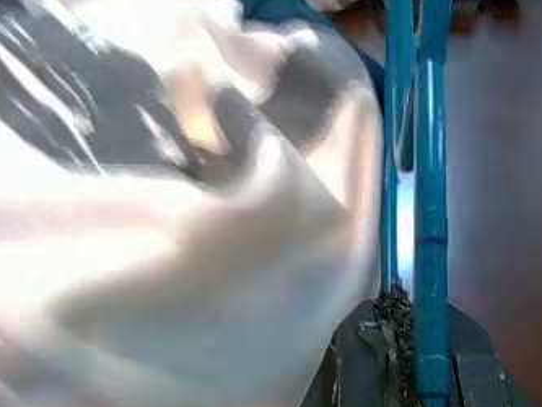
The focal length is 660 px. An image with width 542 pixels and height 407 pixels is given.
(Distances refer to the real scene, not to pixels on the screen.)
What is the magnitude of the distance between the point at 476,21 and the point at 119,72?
502 mm

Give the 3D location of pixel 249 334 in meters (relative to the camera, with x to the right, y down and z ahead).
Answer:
(-0.004, 0.027, 0.136)

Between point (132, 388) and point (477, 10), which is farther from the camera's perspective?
point (477, 10)

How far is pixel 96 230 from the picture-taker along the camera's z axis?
0.131m

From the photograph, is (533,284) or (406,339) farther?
(533,284)

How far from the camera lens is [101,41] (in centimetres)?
18.1

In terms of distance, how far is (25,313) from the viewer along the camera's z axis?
12.2 cm

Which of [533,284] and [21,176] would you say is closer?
[21,176]

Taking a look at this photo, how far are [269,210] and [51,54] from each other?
7.6 cm

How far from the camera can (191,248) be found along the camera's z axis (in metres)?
0.129

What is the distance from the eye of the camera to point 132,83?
0.550 feet

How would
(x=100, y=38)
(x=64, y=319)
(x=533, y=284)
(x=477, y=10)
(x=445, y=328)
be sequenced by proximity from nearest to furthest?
(x=445, y=328), (x=64, y=319), (x=100, y=38), (x=533, y=284), (x=477, y=10)

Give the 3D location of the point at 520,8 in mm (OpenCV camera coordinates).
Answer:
(249, -194, 642)

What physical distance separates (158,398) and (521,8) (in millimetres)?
626

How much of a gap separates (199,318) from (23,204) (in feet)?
0.133

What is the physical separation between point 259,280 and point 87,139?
50mm

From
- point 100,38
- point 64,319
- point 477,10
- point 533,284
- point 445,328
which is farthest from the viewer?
point 477,10

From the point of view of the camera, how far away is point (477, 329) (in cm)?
8.9

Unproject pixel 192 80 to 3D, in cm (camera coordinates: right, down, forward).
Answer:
(-2.0, -3.1, 17.3)

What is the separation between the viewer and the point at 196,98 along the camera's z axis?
16.6 centimetres

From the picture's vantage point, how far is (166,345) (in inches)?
5.09

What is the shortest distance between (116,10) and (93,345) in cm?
11.9

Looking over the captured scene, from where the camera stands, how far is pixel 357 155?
0.512 feet
